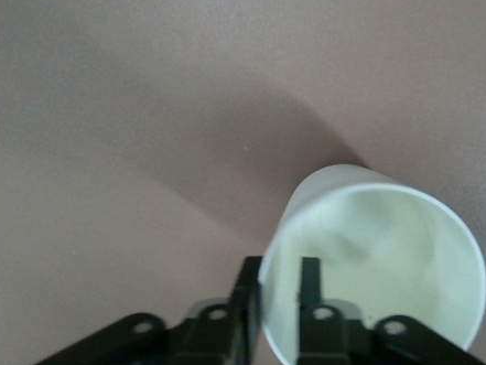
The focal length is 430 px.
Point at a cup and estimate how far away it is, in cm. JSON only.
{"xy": [392, 254], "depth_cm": 19.9}
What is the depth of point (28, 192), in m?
0.226
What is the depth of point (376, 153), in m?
0.220
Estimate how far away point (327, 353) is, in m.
0.096
